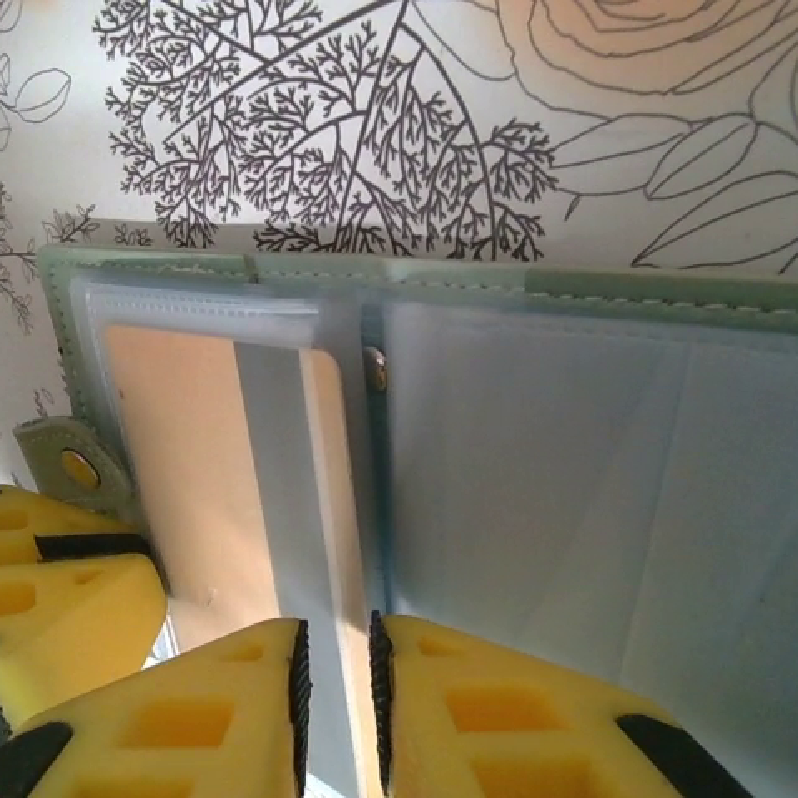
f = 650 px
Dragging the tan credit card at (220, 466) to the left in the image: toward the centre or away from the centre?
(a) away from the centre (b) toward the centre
(a) away from the centre
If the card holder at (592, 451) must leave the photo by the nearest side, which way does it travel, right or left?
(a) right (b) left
(a) right
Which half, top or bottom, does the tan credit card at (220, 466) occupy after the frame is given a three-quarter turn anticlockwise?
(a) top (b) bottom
(a) top
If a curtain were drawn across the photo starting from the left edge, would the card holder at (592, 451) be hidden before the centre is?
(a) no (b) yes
(a) no
